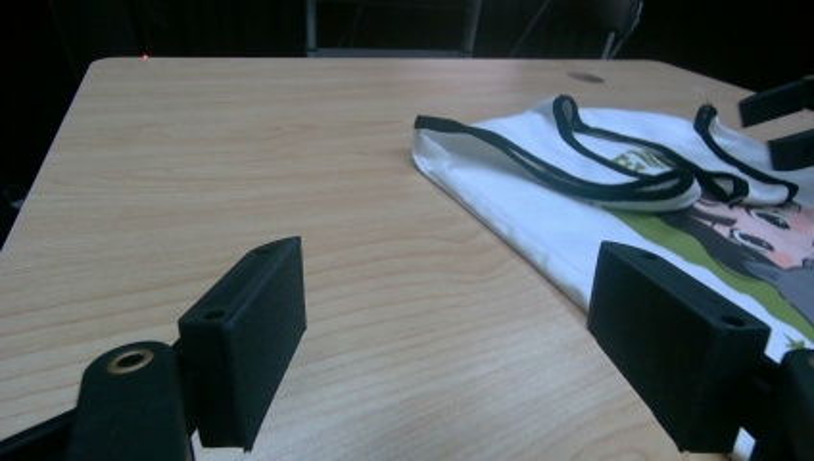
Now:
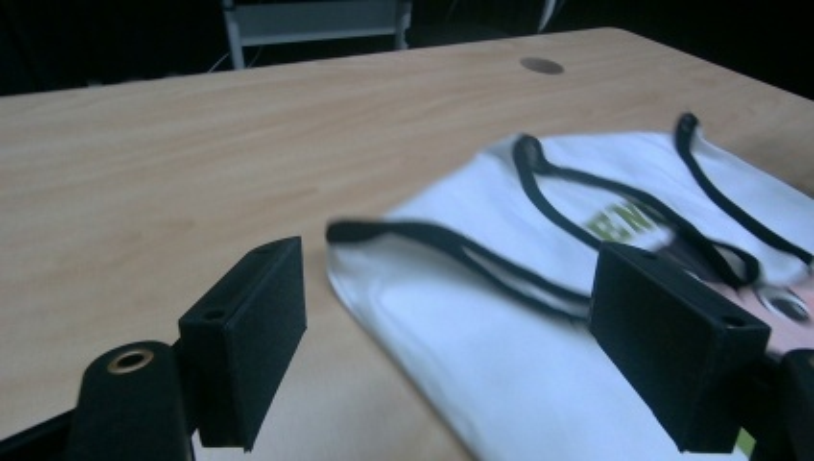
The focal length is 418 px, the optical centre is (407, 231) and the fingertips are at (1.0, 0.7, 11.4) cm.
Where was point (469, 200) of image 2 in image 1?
[517, 131]
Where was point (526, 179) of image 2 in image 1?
[563, 128]
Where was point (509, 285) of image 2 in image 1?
[543, 172]
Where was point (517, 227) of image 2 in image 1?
[553, 150]
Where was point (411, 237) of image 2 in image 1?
[475, 136]
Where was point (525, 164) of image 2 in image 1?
[563, 119]
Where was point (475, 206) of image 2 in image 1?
[521, 134]
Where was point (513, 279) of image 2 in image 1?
[546, 171]
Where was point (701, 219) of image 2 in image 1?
[705, 163]
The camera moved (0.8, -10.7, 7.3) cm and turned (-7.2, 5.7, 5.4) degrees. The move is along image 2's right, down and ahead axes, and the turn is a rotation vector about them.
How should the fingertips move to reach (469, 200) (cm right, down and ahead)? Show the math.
In image 1: (517, 131)
Lens distortion: small
With the camera's turn undone = (517, 131) rotated by (7.2, -5.7, -5.4) degrees = (465, 68)
Parallax in y = 68 − 200 = -132 px
Pixels from centre = 68 − 231 = -163 px
Depth = (focal length × move down − pixels from centre × move ahead) / parallax = (418 × (-10.7) − (-163) × 7.3) / (-132) = (-4472.6 − (-1189.9)) / (-132) = -3282.7 / (-132) = 24.9 cm
Right of the camera = (x − centre x) × depth / focal length = (469 − 407) × 24.9 / 418 = 3.7 cm
Down from the camera = (y − centre y) × depth / focal length = (200 − 231) × 24.9 / 418 = -1.8 cm
Offset = (right, down, depth) − fingertips = (3.7, -1.8, 24.9) − (1.0, 0.7, 11.4) = (2.7, -2.5, 13.5) cm
Between the fingers? no
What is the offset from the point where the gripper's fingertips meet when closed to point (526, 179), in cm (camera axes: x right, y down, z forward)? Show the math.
In image 1: (563, 128)
Lens distortion: small
With the camera's turn undone = (563, 128) rotated by (7.2, -5.7, -5.4) degrees = (510, 62)
Parallax in y = 62 − 179 = -117 px
Pixels from centre = 62 − 231 = -169 px
Depth = (focal length × move down − pixels from centre × move ahead) / parallax = (418 × (-10.7) − (-169) × 7.3) / (-117) = (-4472.6 − (-1233.7)) / (-117) = -3238.9 / (-117) = 27.7 cm
Right of the camera = (x − centre x) × depth / focal length = (526 − 407) × 27.7 / 418 = 7.9 cm
Down from the camera = (y − centre y) × depth / focal length = (179 − 231) × 27.7 / 418 = -3.4 cm
Offset = (right, down, depth) − fingertips = (7.9, -3.4, 27.7) − (1.0, 0.7, 11.4) = (6.9, -4.1, 16.3) cm
Between the fingers? no
